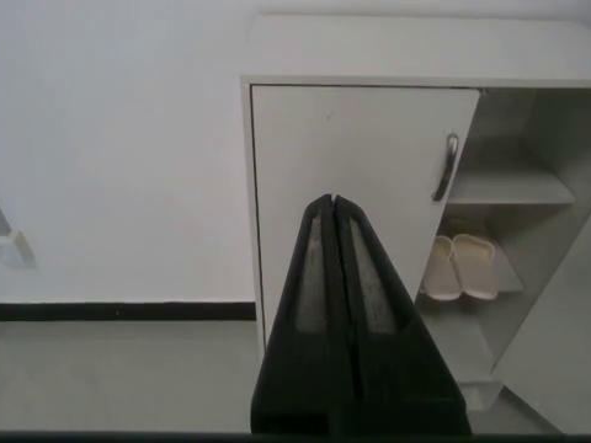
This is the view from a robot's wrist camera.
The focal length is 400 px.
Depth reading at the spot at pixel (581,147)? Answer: 597 mm
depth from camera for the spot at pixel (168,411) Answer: 901 mm
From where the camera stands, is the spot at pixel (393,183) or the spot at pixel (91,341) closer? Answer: the spot at pixel (393,183)
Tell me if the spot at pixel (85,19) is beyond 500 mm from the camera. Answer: yes
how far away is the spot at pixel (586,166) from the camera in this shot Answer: 586 mm
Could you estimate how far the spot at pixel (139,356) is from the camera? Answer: 994 mm
